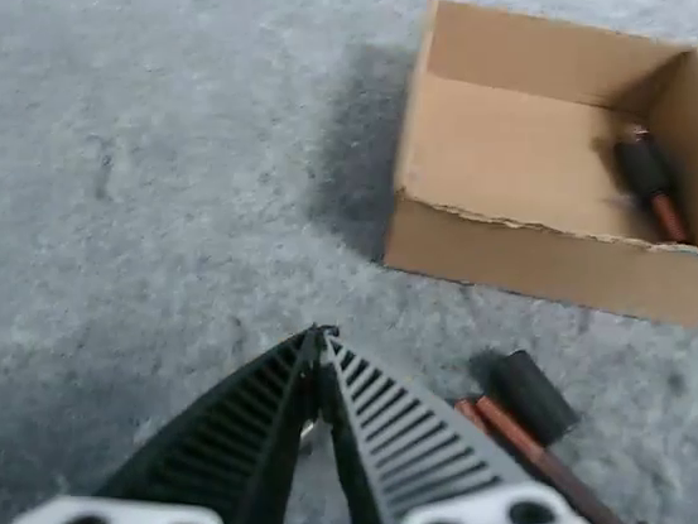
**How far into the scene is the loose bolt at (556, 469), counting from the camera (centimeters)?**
roughly 19.5 cm

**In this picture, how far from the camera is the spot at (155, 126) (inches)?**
roughly 11.1 in

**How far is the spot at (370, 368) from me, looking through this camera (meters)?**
roughly 0.113 m

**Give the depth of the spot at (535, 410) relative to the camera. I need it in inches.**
roughly 7.8 in

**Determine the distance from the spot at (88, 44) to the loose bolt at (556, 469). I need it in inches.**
roughly 12.2 in

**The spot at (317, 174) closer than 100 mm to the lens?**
nope

